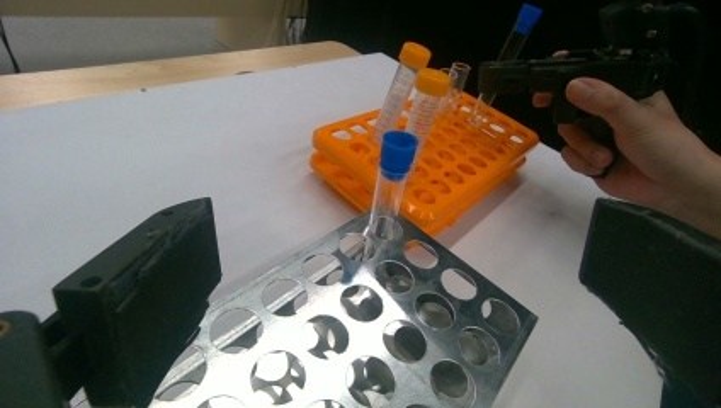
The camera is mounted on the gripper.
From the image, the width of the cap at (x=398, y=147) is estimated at 0.014 m.
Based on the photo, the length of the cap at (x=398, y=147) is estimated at 0.022 m.
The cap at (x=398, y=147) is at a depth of 0.160 m.
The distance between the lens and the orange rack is 0.333 m.
